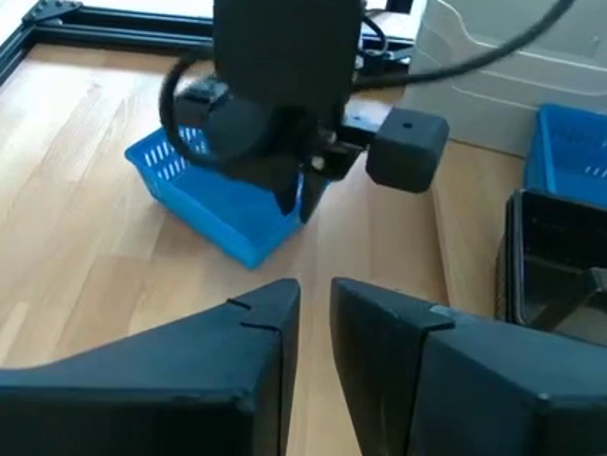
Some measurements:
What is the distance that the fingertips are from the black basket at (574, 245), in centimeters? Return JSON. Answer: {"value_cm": 31.1}
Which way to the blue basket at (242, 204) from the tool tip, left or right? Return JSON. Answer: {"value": "left"}
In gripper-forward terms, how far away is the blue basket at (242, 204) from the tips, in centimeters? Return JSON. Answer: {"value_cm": 34.4}
